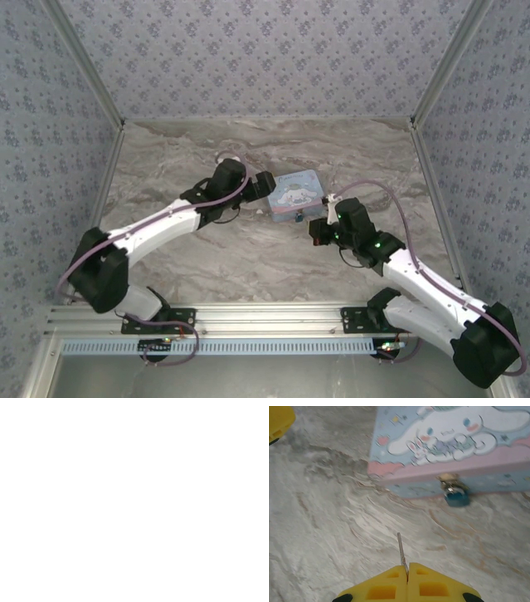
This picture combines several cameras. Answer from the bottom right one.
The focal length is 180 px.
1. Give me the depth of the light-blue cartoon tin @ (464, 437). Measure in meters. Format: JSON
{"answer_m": 0.150}
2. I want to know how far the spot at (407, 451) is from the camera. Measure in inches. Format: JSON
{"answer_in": 7.1}
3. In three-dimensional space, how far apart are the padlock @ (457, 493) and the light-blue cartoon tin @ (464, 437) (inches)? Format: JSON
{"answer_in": 2.4}
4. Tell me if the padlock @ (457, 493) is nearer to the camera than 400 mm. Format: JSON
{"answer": true}
